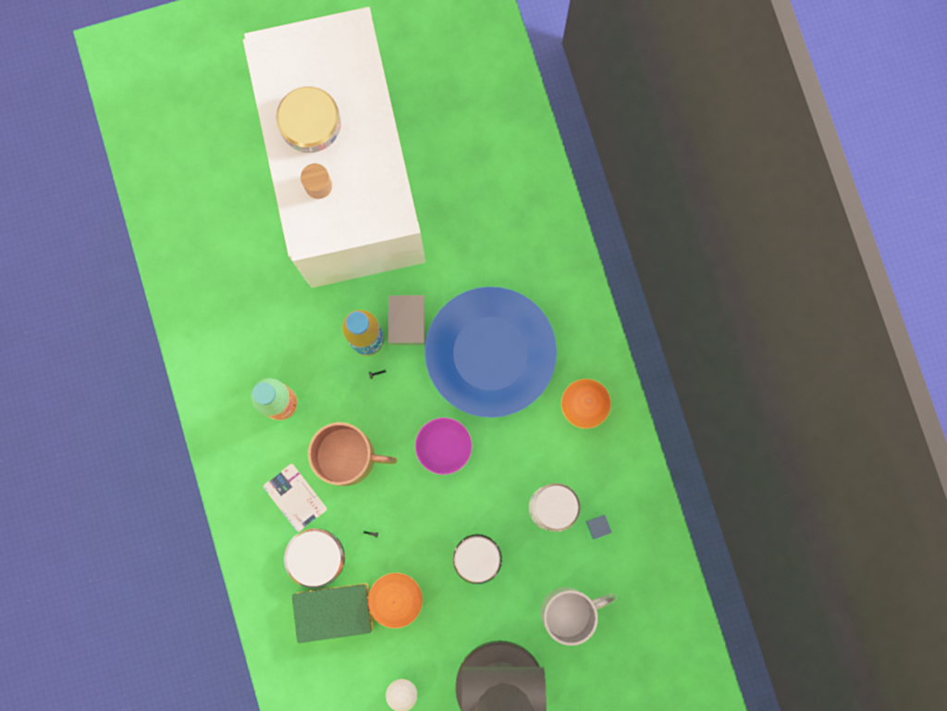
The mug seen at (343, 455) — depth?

6.0 feet.

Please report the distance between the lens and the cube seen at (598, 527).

5.9 feet.

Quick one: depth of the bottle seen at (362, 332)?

5.6 feet.

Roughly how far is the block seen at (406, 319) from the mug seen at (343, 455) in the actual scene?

0.7 feet.

